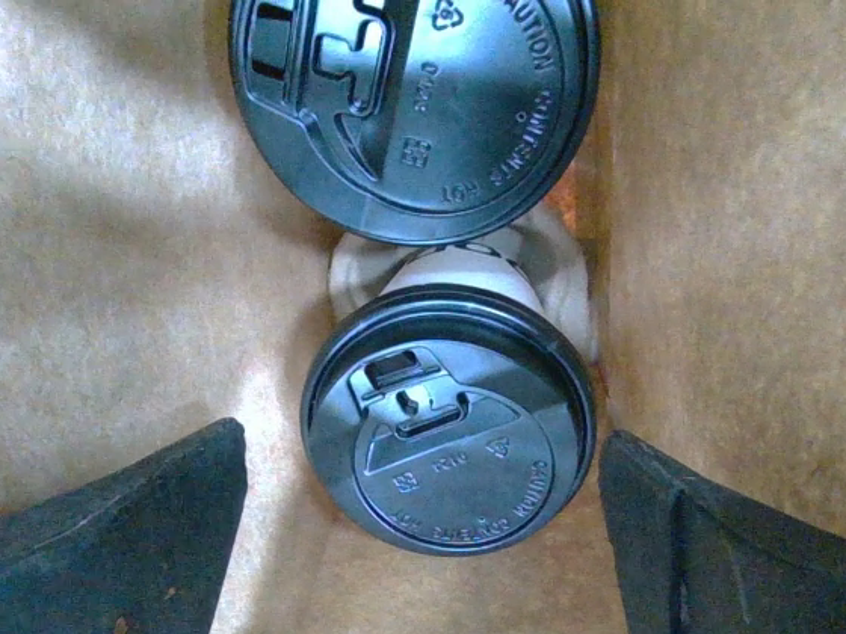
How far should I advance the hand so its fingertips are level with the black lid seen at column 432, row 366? 2.0 cm
